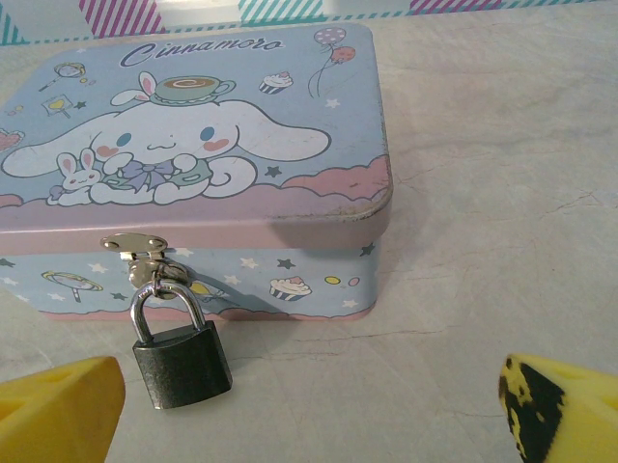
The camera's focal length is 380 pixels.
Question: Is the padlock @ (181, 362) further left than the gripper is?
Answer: Yes

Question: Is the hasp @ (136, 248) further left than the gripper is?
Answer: Yes

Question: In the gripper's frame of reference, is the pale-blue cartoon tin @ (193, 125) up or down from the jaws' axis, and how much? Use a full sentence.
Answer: The gripper's vertical error to the pale-blue cartoon tin @ (193, 125), expressed in its own frame, is 0.044 metres up.

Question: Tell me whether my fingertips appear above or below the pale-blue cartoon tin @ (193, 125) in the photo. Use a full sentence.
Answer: The fingertips appear below the pale-blue cartoon tin @ (193, 125) in the photo.

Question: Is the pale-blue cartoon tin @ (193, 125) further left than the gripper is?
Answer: Yes

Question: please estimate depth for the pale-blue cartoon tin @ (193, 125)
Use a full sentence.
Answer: The estimated depth of the pale-blue cartoon tin @ (193, 125) from the camera is 0.151 metres.

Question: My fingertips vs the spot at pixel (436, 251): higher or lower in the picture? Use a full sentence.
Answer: The fingertips are lower in the picture.

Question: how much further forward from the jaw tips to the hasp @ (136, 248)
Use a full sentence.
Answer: To be level with the hasp @ (136, 248), the gripper must still advance 0.047 metres.

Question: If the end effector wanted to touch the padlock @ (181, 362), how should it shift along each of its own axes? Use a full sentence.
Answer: In the end effector's frame, the offset from the fingertips to the padlock @ (181, 362) is 0.049 metres left, 0.037 metres down and 0.040 metres forward.

